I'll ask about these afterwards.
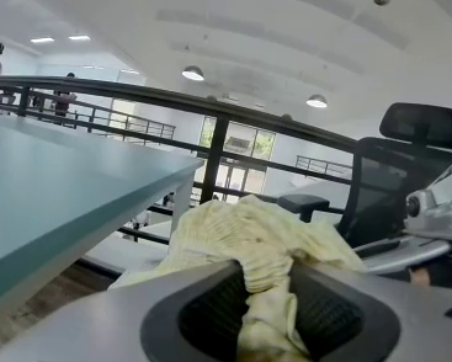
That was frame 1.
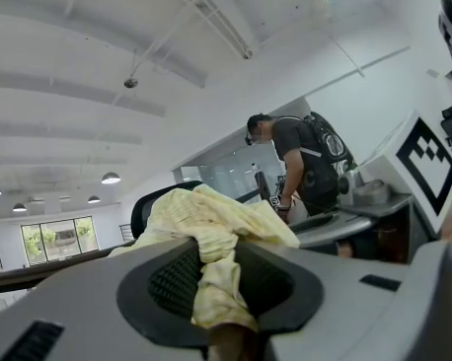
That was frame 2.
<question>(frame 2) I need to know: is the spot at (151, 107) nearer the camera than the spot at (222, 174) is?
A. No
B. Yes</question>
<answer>B</answer>
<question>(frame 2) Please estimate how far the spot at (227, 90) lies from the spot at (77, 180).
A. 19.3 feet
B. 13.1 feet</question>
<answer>A</answer>
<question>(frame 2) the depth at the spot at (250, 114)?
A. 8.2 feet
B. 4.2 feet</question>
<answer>A</answer>
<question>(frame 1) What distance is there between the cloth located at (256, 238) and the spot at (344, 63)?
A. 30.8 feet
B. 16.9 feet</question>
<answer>B</answer>
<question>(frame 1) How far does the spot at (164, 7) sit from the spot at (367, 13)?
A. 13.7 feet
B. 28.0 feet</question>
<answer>A</answer>
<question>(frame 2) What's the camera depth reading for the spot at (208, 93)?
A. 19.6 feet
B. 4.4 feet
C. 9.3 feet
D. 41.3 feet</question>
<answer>C</answer>
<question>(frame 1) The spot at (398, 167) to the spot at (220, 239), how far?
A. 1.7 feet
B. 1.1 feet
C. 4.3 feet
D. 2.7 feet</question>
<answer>D</answer>
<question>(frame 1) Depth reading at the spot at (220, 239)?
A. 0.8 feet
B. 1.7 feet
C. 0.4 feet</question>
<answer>C</answer>
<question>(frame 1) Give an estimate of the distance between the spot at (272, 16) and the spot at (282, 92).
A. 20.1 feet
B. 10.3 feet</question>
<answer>B</answer>
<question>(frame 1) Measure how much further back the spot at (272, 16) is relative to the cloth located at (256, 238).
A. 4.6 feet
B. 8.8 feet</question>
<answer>B</answer>
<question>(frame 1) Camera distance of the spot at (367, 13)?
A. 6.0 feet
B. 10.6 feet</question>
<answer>A</answer>
